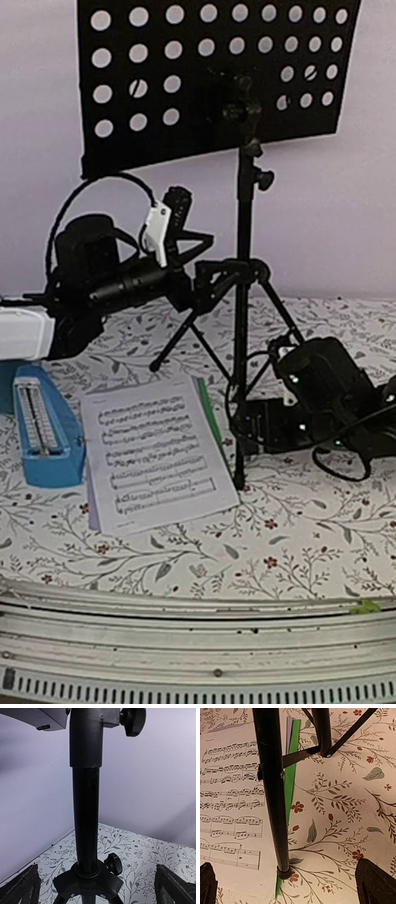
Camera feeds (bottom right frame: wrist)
I'm trying to aim at the stand legs at (269, 767) — tell me the sideways and up/down shift. I need it in centimetres.
0.9 left, 5.7 up
After a 6.2 cm push forward along its pointing axis, is the end effector still shy of the stand legs at (269, 767)? Reply YES or NO.
NO.
